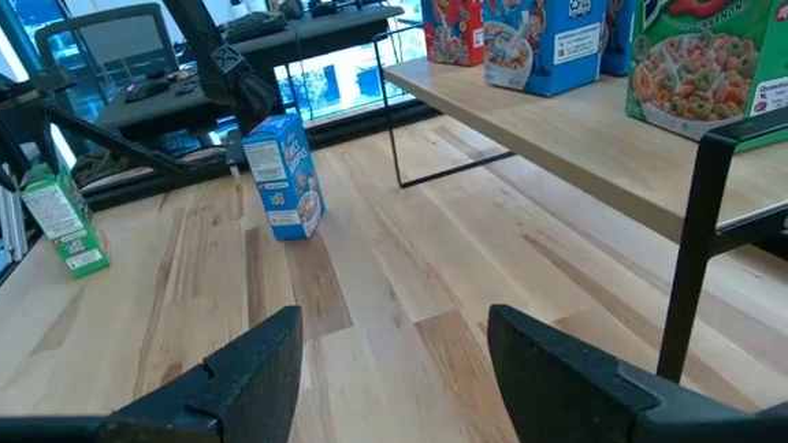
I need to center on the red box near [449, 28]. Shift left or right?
Right for the red box near [449, 28].

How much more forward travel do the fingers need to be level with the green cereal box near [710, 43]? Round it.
0.11 m in the pointing direction.

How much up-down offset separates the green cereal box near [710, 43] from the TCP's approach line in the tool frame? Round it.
0.07 m up in the wrist view.

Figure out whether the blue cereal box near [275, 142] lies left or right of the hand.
Left!

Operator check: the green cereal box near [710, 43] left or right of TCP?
My answer: right.

